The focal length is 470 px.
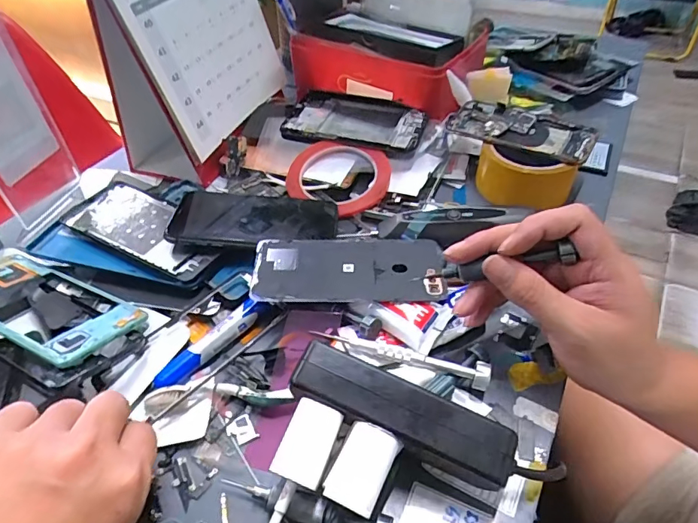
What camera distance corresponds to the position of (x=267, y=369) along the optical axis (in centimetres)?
34.5

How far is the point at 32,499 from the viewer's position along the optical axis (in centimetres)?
19.7

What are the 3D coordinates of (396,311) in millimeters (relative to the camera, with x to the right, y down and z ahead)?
(36, 38, 355)

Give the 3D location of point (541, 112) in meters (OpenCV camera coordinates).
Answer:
(0.244, -0.189, 0.594)

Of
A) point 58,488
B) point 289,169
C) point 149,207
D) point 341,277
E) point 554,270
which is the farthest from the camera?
point 289,169

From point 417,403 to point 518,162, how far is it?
280 millimetres

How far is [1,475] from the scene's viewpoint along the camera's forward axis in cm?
20.0

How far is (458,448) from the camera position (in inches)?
10.03

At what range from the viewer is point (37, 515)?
0.639 ft

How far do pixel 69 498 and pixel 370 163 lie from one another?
38.5 centimetres

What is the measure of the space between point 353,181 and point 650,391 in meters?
0.317

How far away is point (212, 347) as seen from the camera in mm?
353

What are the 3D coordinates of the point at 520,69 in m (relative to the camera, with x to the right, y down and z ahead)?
(0.224, -0.251, 0.611)

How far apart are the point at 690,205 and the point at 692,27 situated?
3.823 ft

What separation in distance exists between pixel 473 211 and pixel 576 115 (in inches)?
11.15

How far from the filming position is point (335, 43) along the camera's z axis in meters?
0.552

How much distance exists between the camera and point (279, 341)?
1.224 feet

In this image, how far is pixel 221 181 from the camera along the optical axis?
519 mm

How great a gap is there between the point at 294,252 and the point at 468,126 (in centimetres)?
23.8

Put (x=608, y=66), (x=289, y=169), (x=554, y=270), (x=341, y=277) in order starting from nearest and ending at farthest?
(x=554, y=270) → (x=341, y=277) → (x=289, y=169) → (x=608, y=66)

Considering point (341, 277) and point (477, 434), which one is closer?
point (477, 434)
